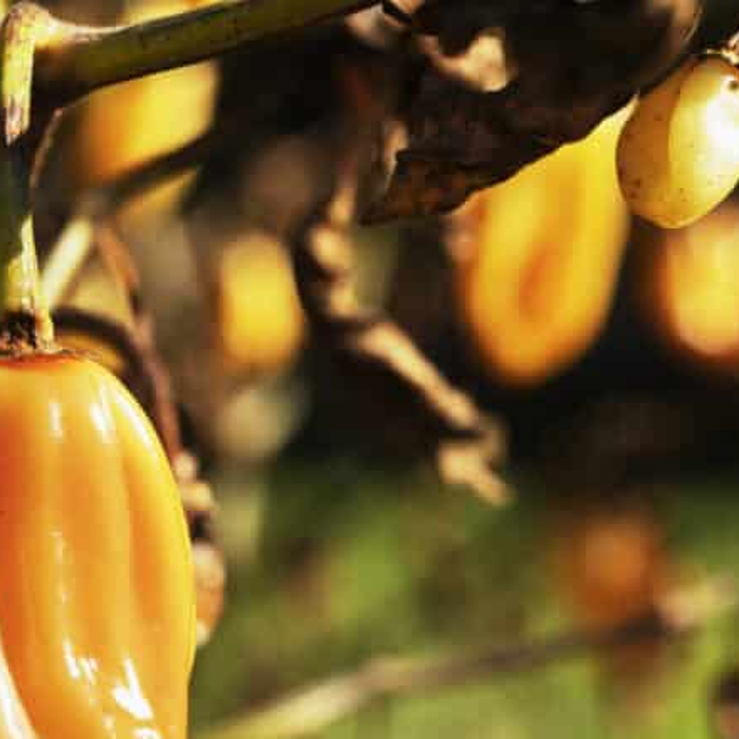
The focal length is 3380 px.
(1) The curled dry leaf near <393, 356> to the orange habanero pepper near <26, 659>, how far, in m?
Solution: 0.071
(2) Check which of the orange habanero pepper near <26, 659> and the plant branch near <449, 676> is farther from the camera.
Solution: plant branch
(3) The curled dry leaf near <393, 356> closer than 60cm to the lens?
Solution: yes
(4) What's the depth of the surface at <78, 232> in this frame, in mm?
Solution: 309
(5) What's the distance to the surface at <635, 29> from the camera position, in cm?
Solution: 25.0
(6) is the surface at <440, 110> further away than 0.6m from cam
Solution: no
